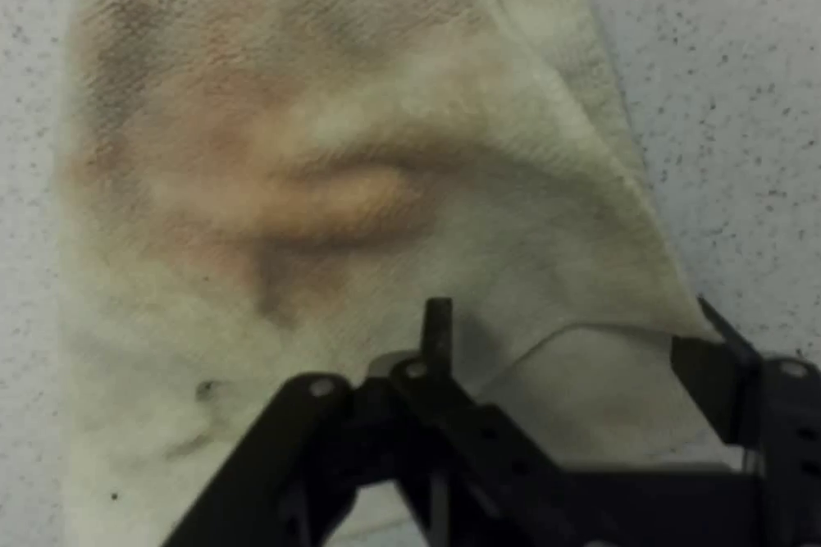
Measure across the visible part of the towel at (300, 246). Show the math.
True size ≈ 17.9 cm
Endpoints: (61, 253), (662, 236)
Size in the image = √((662 − 61)² + (253 − 236)²) = 601 px
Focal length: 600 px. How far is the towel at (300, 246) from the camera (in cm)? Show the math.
Distance from the camera = focal length × true size ÷ size in the image = 600 × 17.9 ÷ 601 = 17.9 cm
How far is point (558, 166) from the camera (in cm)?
16.3
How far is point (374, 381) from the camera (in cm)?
12.7
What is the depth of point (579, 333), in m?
0.184
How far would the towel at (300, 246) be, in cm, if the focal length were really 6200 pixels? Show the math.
Distance from the camera = focal length × true size ÷ size in the image = 6200 × 17.9 ÷ 601 = 184.7 cm
